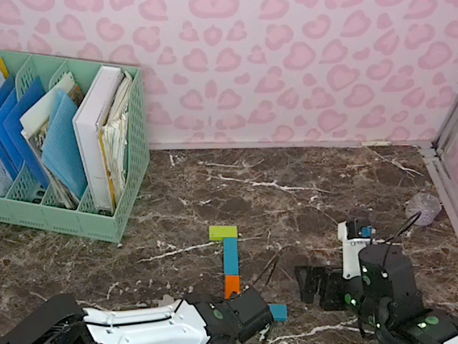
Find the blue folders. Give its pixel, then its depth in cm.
(1, 125), 98.0 cm
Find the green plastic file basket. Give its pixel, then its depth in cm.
(54, 143), 92.5 cm
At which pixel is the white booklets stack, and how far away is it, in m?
(99, 118), 0.907 m
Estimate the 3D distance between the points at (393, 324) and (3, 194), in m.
0.791
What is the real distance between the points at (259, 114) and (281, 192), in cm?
20.6
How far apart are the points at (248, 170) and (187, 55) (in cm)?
31.2
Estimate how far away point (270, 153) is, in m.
1.226
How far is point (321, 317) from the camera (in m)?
0.943
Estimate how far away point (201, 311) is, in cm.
63.3
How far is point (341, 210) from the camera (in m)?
1.109
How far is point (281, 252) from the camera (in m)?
1.040
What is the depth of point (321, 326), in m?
0.931
